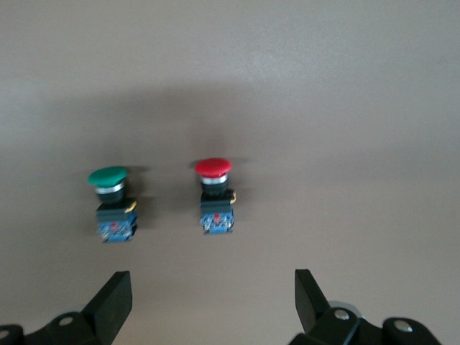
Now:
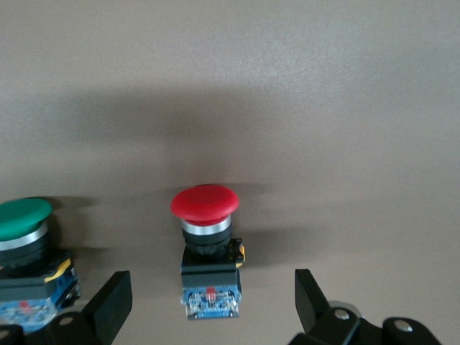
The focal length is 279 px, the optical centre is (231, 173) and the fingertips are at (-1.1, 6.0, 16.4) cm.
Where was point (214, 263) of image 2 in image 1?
[218, 200]
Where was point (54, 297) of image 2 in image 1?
[129, 221]
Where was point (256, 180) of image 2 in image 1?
[242, 155]
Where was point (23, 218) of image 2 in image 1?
[113, 176]
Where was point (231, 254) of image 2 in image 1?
[228, 197]
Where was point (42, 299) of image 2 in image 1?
[123, 221]
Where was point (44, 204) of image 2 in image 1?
[122, 170]
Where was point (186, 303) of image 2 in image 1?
[203, 224]
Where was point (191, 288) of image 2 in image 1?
[206, 215]
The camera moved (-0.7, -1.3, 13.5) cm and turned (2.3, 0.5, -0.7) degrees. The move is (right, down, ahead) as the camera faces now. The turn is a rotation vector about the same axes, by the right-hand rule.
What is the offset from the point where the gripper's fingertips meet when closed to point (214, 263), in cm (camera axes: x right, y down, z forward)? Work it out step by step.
In image 1: (218, 200)
Lens distortion: small
Corrected for the turn = (218, 200) rotated by (-2.3, -0.5, 0.7) degrees = (215, 211)
Parallax in y = 211 - 263 = -52 px
Pixels from centre = 211 - 173 = 38 px
Depth = (focal length * move down - pixels from centre * move ahead) / parallax = (279 * (-1.3) - 38 * 13.5) / (-52) = (-362.7 - 513) / (-52) = -875.7 / (-52) = 16.8 cm
Right of the camera = (x - centre x) * depth / focal length = (214 - 231) * 16.8 / 279 = -1.0 cm
Down from the camera = (y - centre y) * depth / focal length = (263 - 173) * 16.8 / 279 = 5.4 cm
From the fingertips = (right, down, depth) - fingertips = (-1.0, 5.4, 16.8) - (-1.1, 6.0, 16.4) = (0.1, -0.6, 0.4) cm
Between the fingers? yes
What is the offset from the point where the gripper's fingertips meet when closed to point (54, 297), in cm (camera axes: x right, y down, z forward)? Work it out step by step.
In image 1: (129, 221)
Lens distortion: small
Corrected for the turn = (129, 221) rotated by (-2.3, -0.5, 0.7) degrees = (125, 232)
Parallax in x = 125 - 54 = 71 px
Pixels from centre = 125 - 231 = -106 px
Depth = (focal length * move right - pixels from centre * move ahead) / parallax = (279 * (-0.7) - (-106) * 13.5) / 71 = (-195.3 - (-1431)) / 71 = 1235.7 / 71 = 17.4 cm
Right of the camera ~ -11.1 cm
Down from the camera ~ 7.9 cm
From the fingertips = (right, down, depth) - fingertips = (-11.1, 7.9, 17.4) - (-1.1, 6.0, 16.4) = (-10.0, 1.9, 1.0) cm
Between the fingers? no
